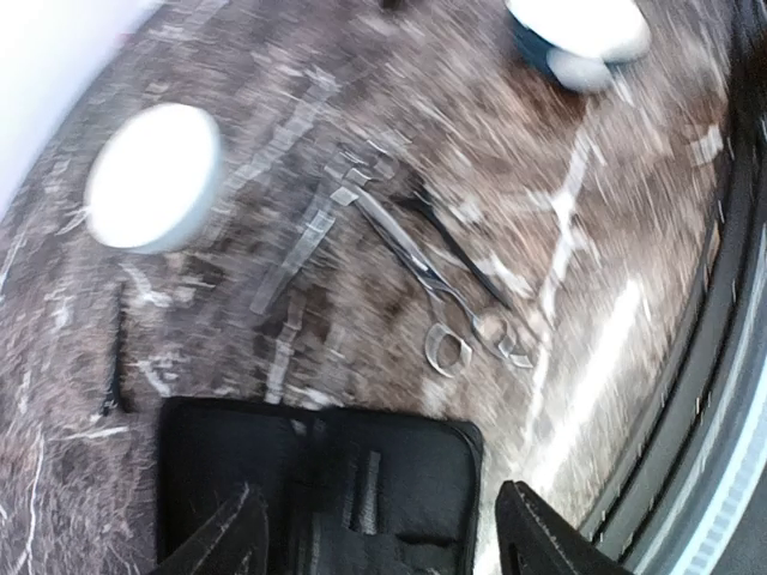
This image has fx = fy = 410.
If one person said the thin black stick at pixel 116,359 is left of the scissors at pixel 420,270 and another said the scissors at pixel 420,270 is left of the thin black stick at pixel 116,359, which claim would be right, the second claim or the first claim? the first claim
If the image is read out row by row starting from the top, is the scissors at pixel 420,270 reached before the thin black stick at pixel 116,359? yes
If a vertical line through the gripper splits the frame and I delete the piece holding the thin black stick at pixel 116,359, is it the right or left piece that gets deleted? left
